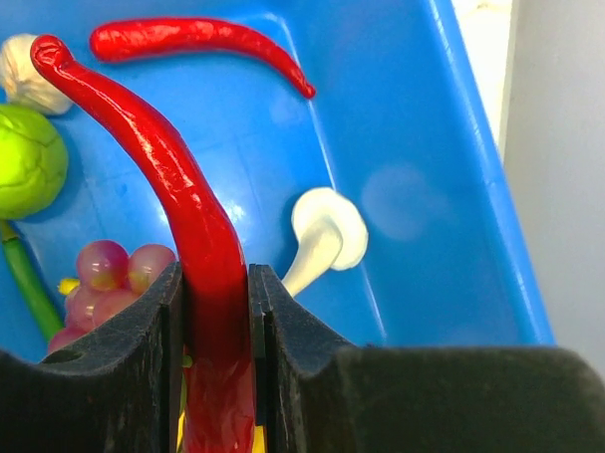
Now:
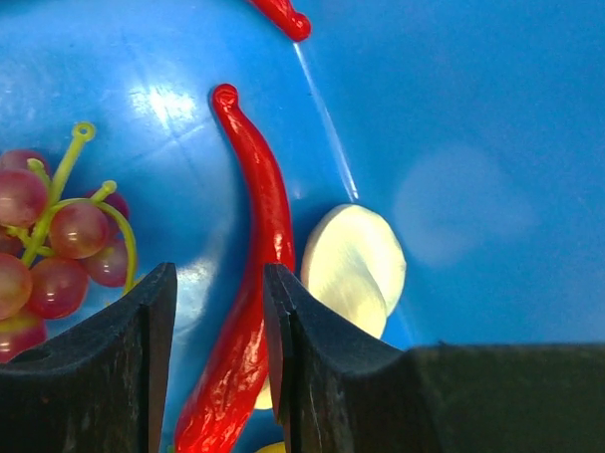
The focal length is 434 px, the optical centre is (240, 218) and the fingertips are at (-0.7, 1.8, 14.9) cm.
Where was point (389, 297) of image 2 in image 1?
[352, 250]
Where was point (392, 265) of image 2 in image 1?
[355, 231]
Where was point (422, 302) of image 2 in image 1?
[380, 260]
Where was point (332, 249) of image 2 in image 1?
[313, 216]
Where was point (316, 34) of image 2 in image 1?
[318, 95]
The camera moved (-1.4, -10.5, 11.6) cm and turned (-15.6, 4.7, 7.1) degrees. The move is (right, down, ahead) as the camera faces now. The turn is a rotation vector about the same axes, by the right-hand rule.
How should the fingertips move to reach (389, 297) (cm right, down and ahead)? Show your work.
In image 1: (352, 250)
Lens distortion: small
Without the rotation = (352, 250) rotated by (15.6, -4.7, -7.1) degrees = (312, 119)
Shift in y = 119 - 297 = -178 px
Pixels from centre = 119 - 218 = -99 px
Depth = (focal length * move down - pixels from centre * move ahead) / shift = (434 * (-10.5) - (-99) * 11.6) / (-178) = (-4557 - (-1148.4)) / (-178) = -3408.6 / (-178) = 19.1 cm
Right of the camera = (x - centre x) * depth / focal length = (389 - 240) * 19.1 / 434 = 6.6 cm
Down from the camera = (y - centre y) * depth / focal length = (297 - 218) * 19.1 / 434 = 3.5 cm
From the fingertips = (right, down, depth) - fingertips = (6.6, 3.5, 19.1) - (-0.7, 1.8, 14.9) = (7.3, 1.7, 4.2) cm
Between the fingers? no
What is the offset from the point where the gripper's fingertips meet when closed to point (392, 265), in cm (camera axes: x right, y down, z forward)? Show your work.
In image 1: (355, 231)
Lens distortion: small
Without the rotation = (355, 231) rotated by (15.6, -4.7, -7.1) degrees = (314, 99)
Shift in y = 99 - 265 = -166 px
Pixels from centre = 99 - 218 = -119 px
Depth = (focal length * move down - pixels from centre * move ahead) / shift = (434 * (-10.5) - (-119) * 11.6) / (-166) = (-4557 - (-1380.4)) / (-166) = -3176.6 / (-166) = 19.1 cm
Right of the camera = (x - centre x) * depth / focal length = (392 - 240) * 19.1 / 434 = 6.7 cm
Down from the camera = (y - centre y) * depth / focal length = (265 - 218) * 19.1 / 434 = 2.1 cm
From the fingertips = (right, down, depth) - fingertips = (6.7, 2.1, 19.1) - (-0.7, 1.8, 14.9) = (7.4, 0.3, 4.2) cm
Between the fingers? no
